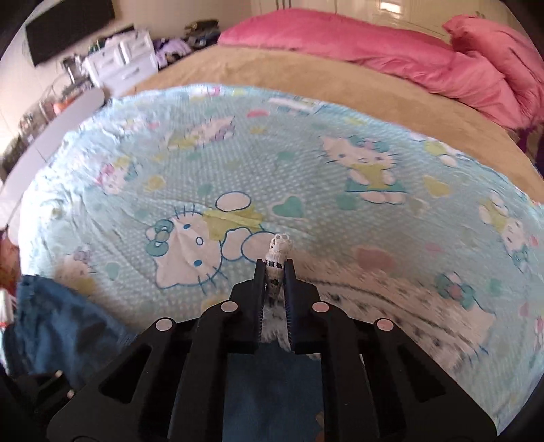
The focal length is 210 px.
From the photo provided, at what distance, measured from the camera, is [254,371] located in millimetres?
115

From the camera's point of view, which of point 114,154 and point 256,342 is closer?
point 256,342

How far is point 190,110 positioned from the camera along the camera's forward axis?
1.151ft

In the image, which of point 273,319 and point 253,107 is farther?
point 253,107

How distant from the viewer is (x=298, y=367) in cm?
11.5

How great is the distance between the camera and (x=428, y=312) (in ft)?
0.40

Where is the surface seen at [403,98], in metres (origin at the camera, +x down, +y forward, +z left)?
(-0.248, 0.323, -0.274)

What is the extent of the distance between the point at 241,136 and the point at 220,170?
67mm

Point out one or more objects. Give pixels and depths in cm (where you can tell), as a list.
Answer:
- white lace hem (280,246)
- pink duvet (391,51)
- tan blanket (272,71): 45.0 cm

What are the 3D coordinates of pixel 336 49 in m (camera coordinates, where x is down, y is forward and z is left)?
(-0.533, 0.481, -0.206)

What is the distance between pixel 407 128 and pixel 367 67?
0.37m

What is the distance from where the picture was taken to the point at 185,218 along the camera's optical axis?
20.1cm

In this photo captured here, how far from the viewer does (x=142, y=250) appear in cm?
18.6

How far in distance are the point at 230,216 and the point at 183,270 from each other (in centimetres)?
6.6

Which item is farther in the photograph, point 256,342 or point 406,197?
point 406,197

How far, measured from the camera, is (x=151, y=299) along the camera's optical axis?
0.16 meters

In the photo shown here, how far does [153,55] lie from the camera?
1.10 m

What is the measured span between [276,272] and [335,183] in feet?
0.39
